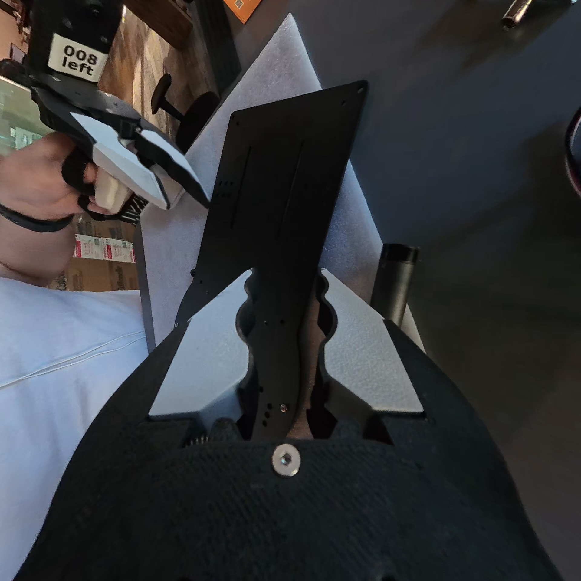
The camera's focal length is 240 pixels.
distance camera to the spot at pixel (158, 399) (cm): 6.6
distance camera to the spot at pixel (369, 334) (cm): 8.7
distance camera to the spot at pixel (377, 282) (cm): 11.9
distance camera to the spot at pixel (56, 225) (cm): 29.7
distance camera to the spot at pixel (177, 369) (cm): 7.4
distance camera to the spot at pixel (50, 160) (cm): 21.8
